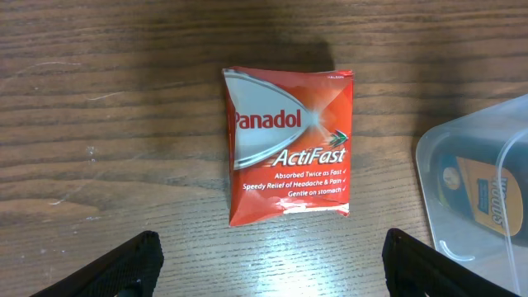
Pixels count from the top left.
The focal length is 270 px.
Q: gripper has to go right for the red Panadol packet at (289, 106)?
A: yes
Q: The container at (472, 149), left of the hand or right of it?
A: right
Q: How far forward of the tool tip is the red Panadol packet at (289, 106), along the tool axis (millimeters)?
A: ~61 mm
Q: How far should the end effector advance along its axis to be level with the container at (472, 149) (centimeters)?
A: ~6.2 cm
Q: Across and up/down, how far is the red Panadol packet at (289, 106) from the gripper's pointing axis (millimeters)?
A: 13 mm right and 31 mm up
